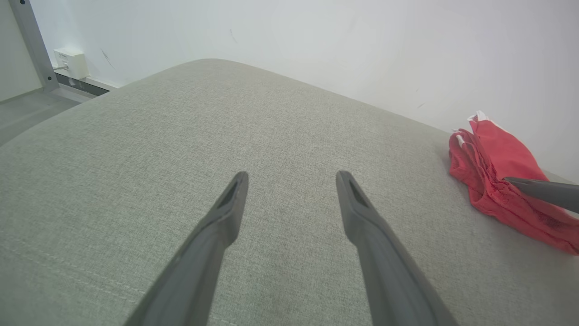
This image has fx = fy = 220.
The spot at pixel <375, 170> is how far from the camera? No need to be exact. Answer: About 271 mm.
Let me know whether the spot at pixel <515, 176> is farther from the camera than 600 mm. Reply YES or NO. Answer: NO.
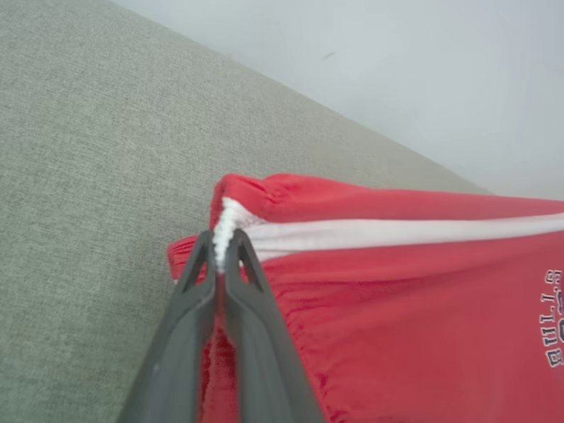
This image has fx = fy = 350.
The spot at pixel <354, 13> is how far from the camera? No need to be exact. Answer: About 461 mm.
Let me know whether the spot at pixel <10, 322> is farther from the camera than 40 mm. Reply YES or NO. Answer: YES.
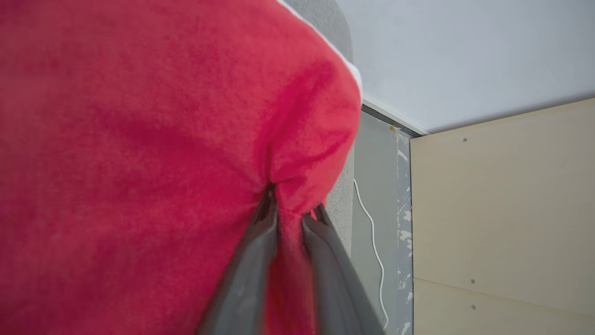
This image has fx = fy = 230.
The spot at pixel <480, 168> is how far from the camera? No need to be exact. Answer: About 652 mm.
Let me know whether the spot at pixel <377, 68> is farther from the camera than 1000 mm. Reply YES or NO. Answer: NO.
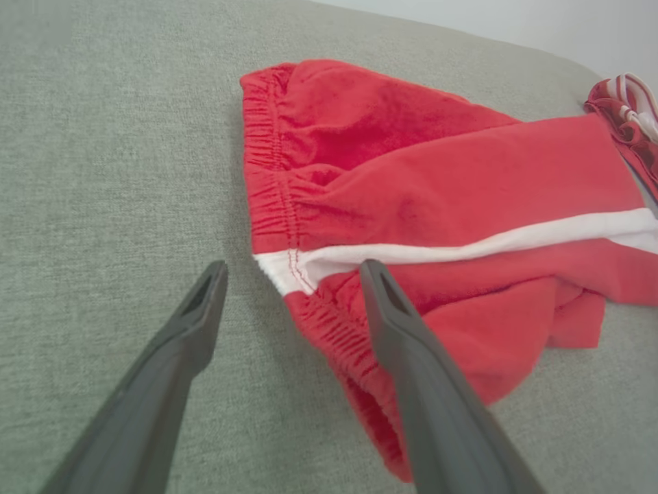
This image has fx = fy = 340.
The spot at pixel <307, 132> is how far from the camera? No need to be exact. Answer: About 154 mm.
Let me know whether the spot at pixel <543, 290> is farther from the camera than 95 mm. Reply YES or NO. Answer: YES.
